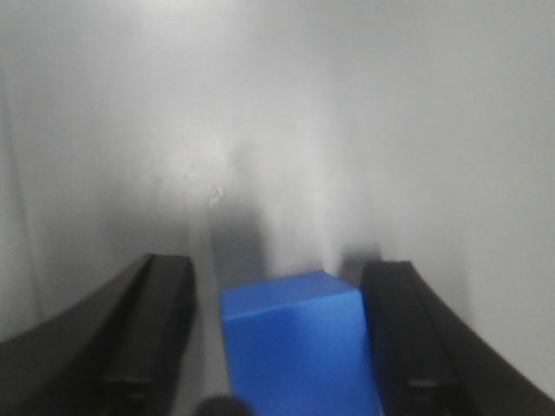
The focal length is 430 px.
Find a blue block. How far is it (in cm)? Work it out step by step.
Pixel: (296, 337)
Edge pixels: (227, 363), (367, 340)
Span in pixels = sqrt((367 - 227)^2 + (363 - 340)^2) = 142 px
Actual span: about 3.3 cm
Distance from the camera = focal length * actual span / span in pixels = 430 * 3.3 / 142 = 10.0 cm
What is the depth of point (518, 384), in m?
0.069
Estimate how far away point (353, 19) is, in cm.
13.9
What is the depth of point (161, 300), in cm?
9.6
